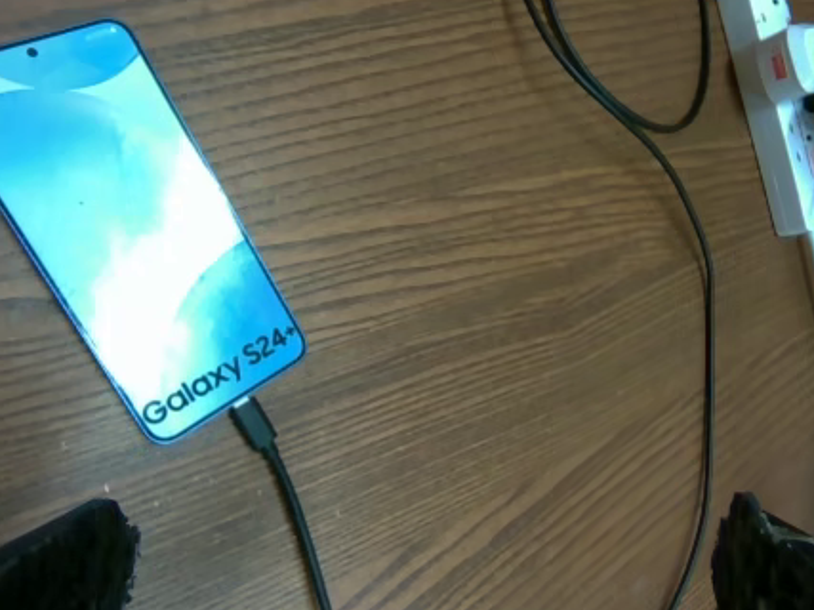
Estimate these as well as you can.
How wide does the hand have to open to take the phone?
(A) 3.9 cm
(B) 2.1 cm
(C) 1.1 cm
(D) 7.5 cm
D
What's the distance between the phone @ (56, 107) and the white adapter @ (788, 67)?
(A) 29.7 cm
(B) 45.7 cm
B
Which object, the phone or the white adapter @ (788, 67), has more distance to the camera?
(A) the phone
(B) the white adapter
B
